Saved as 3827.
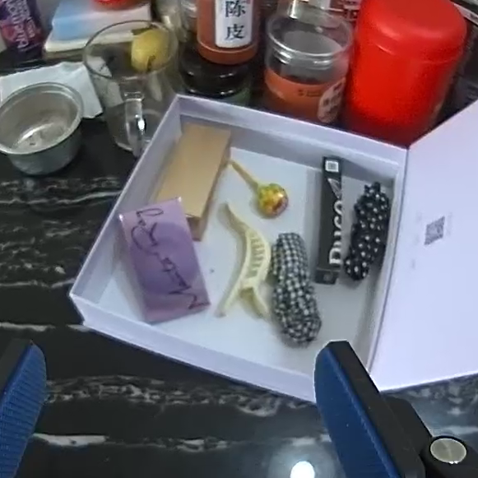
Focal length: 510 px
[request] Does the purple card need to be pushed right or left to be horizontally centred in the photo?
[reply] right
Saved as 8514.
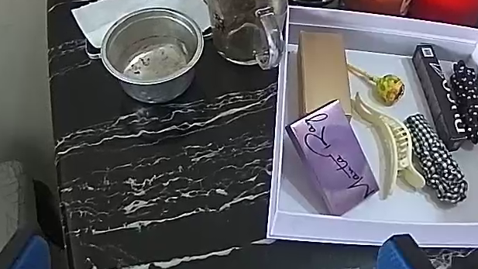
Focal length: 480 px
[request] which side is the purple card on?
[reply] right
